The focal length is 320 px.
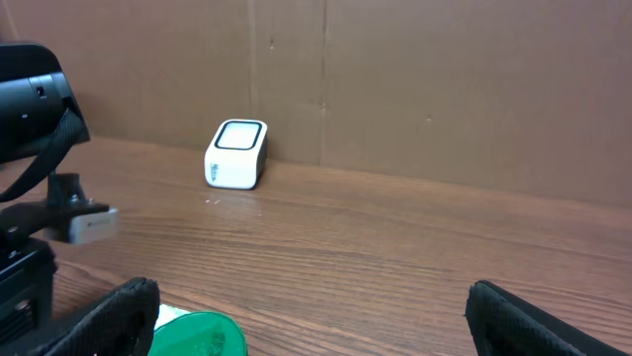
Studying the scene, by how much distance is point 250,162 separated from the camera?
529 millimetres

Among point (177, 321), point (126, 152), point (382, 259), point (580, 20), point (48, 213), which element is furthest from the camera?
point (126, 152)

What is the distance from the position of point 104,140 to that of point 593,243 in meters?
0.959

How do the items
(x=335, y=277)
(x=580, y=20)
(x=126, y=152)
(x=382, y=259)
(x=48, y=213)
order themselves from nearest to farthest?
(x=48, y=213) → (x=335, y=277) → (x=382, y=259) → (x=580, y=20) → (x=126, y=152)

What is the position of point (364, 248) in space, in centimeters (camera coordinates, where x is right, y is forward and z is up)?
(6.2, 41.5, -9.1)

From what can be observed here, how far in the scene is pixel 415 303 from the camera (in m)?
0.334

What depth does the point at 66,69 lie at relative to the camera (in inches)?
29.59

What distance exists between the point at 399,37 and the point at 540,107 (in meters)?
0.250

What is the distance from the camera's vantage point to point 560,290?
0.356 metres

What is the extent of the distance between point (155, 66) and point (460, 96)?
0.607m

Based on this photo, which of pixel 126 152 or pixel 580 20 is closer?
pixel 580 20

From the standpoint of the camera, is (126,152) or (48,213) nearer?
(48,213)

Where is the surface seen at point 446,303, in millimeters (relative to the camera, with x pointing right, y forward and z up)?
(135, 334, -130)

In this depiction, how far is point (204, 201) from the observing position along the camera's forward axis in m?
0.510

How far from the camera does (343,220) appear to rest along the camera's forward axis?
473 mm

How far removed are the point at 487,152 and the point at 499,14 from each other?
21.6 cm

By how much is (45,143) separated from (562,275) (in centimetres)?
51.4

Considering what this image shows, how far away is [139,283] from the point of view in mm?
87

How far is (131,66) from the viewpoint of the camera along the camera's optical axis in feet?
2.286

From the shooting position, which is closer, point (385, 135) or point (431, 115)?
point (431, 115)

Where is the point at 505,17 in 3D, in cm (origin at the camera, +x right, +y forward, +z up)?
(28.2, 47.6, 23.8)

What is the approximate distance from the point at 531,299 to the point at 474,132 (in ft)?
0.979

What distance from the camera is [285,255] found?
1.306 feet
